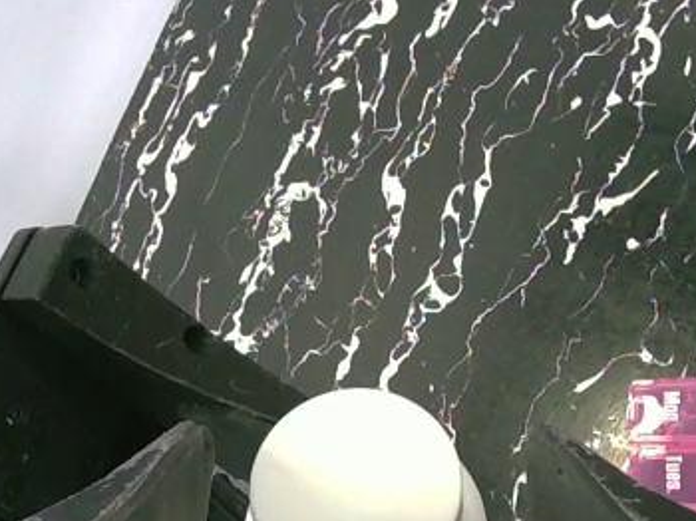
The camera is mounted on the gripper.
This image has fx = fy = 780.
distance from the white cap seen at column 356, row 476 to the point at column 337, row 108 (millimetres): 428
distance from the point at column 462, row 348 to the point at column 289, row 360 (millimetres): 127
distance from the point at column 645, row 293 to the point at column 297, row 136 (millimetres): 276
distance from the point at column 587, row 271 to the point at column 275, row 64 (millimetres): 304
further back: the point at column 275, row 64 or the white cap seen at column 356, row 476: point at column 275, row 64
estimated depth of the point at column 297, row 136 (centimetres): 55.6
